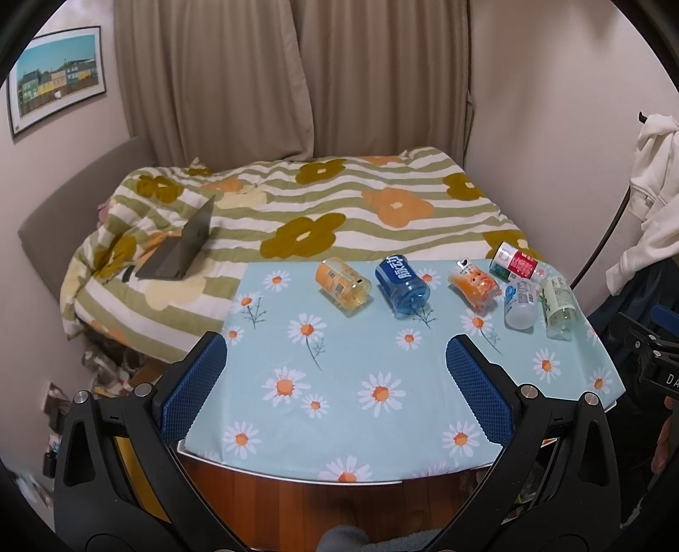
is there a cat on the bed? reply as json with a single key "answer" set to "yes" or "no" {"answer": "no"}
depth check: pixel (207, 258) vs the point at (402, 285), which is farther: Pixel (207, 258), it's more distant.
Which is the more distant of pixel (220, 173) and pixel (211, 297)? It would be pixel (220, 173).
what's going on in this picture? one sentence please a gripper with blue pads is over a light blue daisy-print tablecloth with several plastic bottles lying on it, and behind it there's a bed with a striped floral cover and a laptop on top.
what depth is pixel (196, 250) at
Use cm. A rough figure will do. Around 86 cm.
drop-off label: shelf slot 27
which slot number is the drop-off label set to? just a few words shelf slot 27
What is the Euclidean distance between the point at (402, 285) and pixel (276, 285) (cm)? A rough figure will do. Close to 23 cm.
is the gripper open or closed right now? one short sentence the gripper is open.
